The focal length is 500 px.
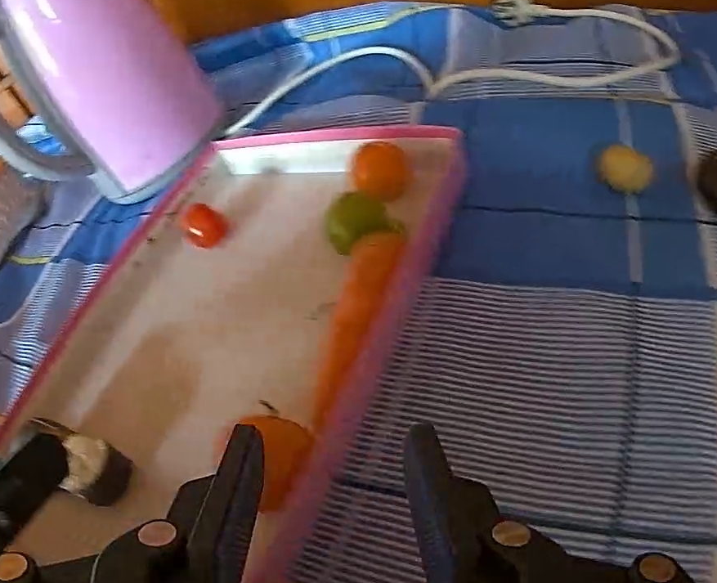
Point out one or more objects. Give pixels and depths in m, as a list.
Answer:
- yellow fruit (624, 167): 0.226 m

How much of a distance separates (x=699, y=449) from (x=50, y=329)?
399 millimetres

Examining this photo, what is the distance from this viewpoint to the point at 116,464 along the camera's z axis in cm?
20.4

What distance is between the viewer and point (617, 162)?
22.8 centimetres

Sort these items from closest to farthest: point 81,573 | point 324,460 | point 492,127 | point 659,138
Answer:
1. point 81,573
2. point 324,460
3. point 659,138
4. point 492,127

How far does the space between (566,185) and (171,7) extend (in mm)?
498

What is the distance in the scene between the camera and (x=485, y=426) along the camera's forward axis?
0.182 metres

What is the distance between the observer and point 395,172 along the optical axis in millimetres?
267

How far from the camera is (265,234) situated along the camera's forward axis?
30.1 centimetres

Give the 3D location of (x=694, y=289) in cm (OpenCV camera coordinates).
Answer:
(14.9, -0.2, 18.8)

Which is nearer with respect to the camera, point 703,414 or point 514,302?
point 703,414

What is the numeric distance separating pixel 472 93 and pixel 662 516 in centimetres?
26.7

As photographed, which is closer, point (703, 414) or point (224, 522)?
point (224, 522)

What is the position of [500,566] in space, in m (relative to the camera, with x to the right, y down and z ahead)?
(0.024, 0.044, 0.071)

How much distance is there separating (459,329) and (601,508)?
9.8 centimetres

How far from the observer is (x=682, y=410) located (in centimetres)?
15.7

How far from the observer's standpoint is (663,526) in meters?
0.132

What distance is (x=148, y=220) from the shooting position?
30.9 cm
